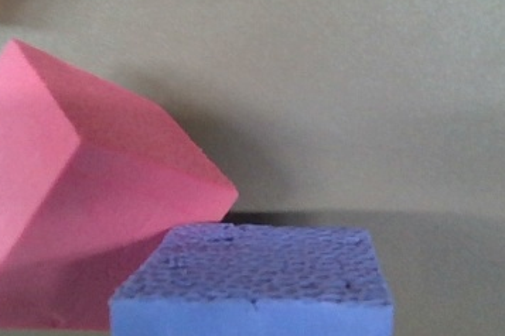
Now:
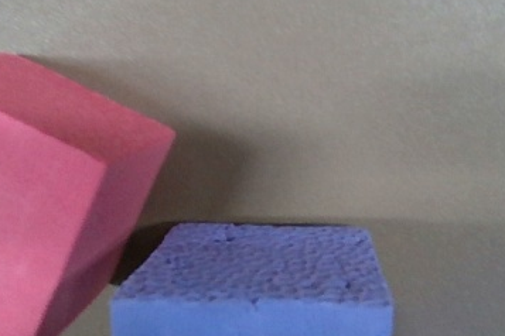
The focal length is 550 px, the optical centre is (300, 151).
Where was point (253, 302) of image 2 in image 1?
moved
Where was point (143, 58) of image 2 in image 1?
[217, 102]
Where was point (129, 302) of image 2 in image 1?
moved
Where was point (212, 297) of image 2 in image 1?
moved
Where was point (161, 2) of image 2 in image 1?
[238, 58]
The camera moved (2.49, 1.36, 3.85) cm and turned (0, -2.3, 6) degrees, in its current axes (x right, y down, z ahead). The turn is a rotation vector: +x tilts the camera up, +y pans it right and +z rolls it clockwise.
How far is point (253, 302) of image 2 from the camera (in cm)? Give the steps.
Same point in image 1: it moved, so can't triangulate
Depth ~ 11.0 cm
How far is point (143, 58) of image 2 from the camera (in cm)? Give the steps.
Same point in image 1: (217, 102)
Lens distortion: small
Corrected for the turn = (217, 102) rotated by (0, 2.3, -6) degrees = (235, 110)
Parallax in x = 235 - 143 = 92 px
Pixels from centre = 235 - 300 = -65 px
Depth = (focal length * move right - pixels from centre * move ahead) / parallax = (550 * 2.49 - (-65) * 3.85) / 92 = (1369.5 - (-250.25)) / 92 = 1619.75 / 92 = 17.6 cm
